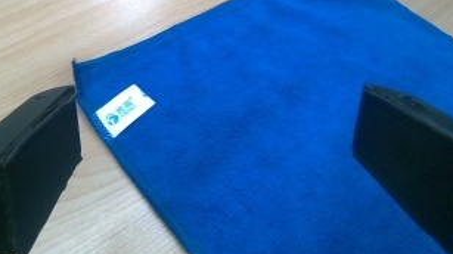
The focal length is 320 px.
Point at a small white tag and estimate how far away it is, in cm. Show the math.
Position in the image: (127, 107)
Opposite edges: (105, 125), (143, 93)
Apparent size = √((143 - 105)² + (125 - 93)²) = 50 px
True size ≈ 3.3 cm
Depth = focal length × true size / apparent size = 320 × 3.3 / 50 = 21.1 cm
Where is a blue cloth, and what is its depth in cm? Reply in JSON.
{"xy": [235, 155], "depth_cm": 19.7}
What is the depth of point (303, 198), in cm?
18.5
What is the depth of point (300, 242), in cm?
17.1
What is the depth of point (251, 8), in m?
0.283
